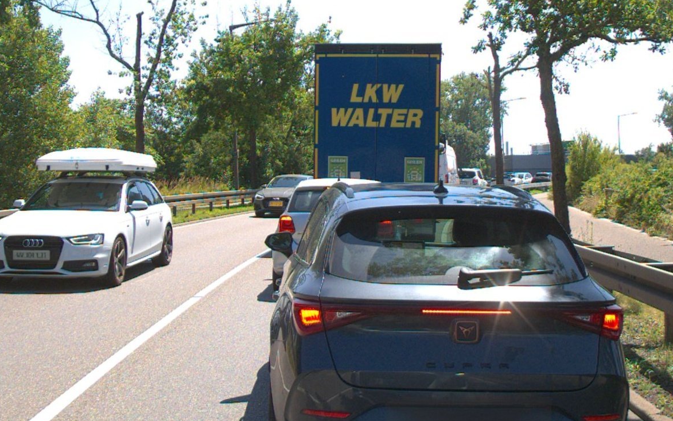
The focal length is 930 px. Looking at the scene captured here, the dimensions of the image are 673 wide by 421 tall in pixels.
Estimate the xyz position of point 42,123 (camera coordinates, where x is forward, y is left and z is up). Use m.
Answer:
(29.53, 9.49, 2.65)

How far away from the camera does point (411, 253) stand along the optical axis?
4.15m

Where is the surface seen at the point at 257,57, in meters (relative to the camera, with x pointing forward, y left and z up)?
(38.73, 3.33, 6.13)

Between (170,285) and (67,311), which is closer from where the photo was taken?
(67,311)

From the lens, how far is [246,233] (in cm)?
2292

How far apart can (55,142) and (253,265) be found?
17.5 metres

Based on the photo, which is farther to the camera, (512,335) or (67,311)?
(67,311)

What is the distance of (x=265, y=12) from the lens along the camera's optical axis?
133ft

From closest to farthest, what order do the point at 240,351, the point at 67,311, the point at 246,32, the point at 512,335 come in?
the point at 512,335 → the point at 240,351 → the point at 67,311 → the point at 246,32

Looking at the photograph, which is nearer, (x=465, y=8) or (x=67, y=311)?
(x=67, y=311)

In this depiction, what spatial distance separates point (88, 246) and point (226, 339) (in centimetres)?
455

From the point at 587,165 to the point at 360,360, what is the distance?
1324 inches

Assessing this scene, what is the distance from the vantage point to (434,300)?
12.9 feet

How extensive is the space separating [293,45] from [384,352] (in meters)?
36.2

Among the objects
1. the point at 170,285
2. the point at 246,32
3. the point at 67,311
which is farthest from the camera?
the point at 246,32

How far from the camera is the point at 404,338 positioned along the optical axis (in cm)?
396

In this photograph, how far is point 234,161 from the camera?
177 feet

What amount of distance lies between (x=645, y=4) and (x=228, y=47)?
25392 mm

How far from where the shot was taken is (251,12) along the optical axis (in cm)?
4060

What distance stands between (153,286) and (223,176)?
39.9 meters

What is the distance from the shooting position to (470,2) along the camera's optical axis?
14611mm

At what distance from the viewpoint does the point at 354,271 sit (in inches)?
162

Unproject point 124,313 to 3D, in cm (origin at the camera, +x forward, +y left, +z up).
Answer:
(1000, 229, -106)
